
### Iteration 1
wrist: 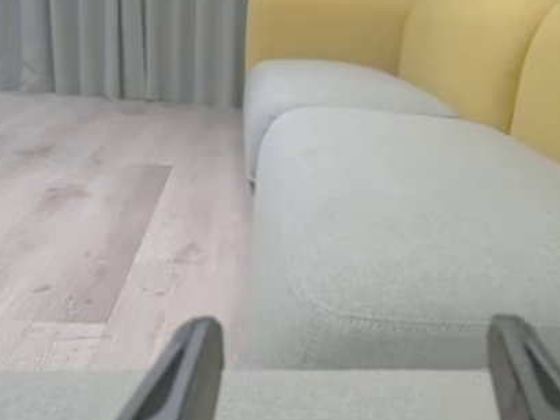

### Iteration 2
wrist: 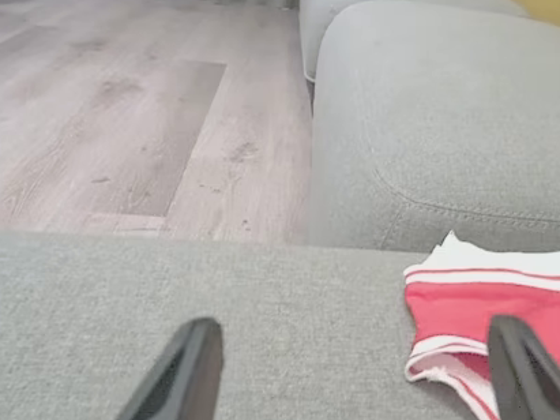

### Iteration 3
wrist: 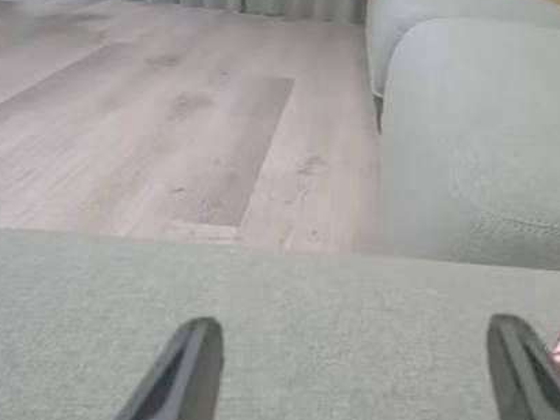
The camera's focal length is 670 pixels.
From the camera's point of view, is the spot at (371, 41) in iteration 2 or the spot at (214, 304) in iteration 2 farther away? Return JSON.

{"result": "spot at (371, 41) in iteration 2"}

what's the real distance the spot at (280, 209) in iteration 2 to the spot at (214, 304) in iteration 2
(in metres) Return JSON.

{"result_m": 1.00}

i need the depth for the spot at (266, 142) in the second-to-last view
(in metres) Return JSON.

{"result_m": 1.63}

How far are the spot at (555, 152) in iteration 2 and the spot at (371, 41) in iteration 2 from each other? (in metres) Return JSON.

{"result_m": 0.51}

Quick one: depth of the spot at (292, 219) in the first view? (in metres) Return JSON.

{"result_m": 0.79}

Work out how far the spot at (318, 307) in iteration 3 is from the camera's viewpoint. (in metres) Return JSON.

{"result_m": 0.32}

